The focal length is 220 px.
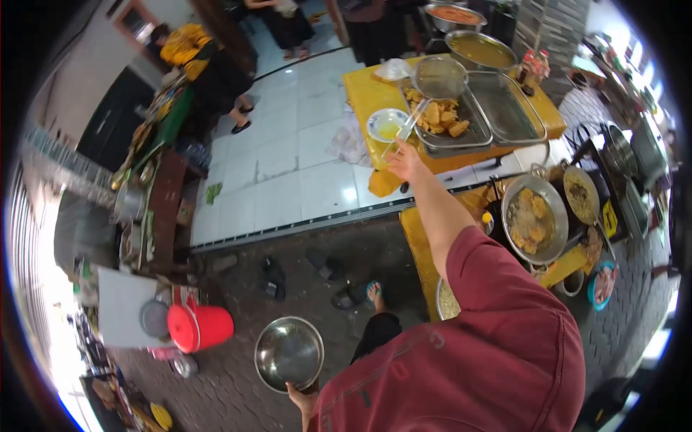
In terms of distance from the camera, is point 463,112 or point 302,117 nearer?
point 463,112

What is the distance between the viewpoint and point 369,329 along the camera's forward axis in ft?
2.425

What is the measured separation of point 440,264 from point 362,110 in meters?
0.688

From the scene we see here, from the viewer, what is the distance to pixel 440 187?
417 mm

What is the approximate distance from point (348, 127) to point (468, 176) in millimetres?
909

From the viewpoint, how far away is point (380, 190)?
0.817 metres

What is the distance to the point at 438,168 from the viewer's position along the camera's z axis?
2.522 feet

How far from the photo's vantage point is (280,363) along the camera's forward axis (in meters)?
0.567

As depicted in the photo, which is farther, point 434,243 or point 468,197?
point 468,197

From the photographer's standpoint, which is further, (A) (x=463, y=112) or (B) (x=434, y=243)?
(A) (x=463, y=112)

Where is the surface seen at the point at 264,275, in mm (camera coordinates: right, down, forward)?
(-584, 395, 1413)

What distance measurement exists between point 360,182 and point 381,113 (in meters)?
0.721

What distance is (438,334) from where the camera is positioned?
267 millimetres

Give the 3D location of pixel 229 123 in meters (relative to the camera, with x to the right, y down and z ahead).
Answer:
(-1.188, -0.940, 1.822)

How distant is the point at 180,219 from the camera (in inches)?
60.72

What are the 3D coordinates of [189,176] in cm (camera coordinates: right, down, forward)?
(-141.7, -37.5, 156.6)

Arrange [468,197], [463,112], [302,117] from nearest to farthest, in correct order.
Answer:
1. [463,112]
2. [468,197]
3. [302,117]

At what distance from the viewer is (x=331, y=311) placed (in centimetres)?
128.2

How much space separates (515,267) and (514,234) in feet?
2.217

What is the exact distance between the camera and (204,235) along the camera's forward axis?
1562mm

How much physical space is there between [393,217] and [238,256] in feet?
3.782

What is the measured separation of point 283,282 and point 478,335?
4.500ft

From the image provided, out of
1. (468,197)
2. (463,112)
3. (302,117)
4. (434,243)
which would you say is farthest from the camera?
(302,117)
